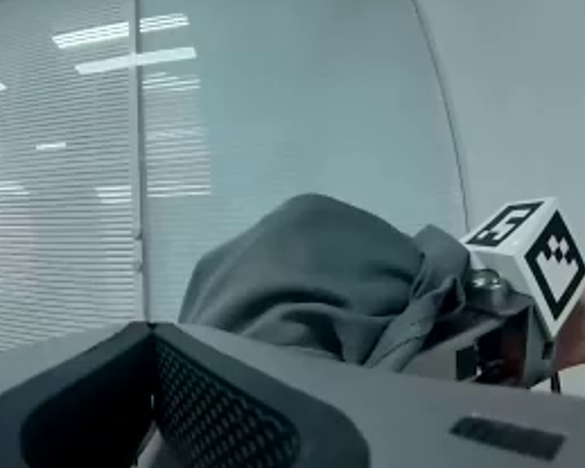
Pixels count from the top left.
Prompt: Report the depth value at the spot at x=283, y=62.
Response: ~110.6 cm.

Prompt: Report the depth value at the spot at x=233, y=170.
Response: ~107.9 cm.

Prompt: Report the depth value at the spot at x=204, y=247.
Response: ~106.4 cm.

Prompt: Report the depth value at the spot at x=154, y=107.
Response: ~103.3 cm.

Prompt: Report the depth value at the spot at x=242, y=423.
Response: ~8.3 cm.

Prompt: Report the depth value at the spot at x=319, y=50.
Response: ~112.7 cm.

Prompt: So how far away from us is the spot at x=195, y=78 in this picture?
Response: ~105.7 cm.

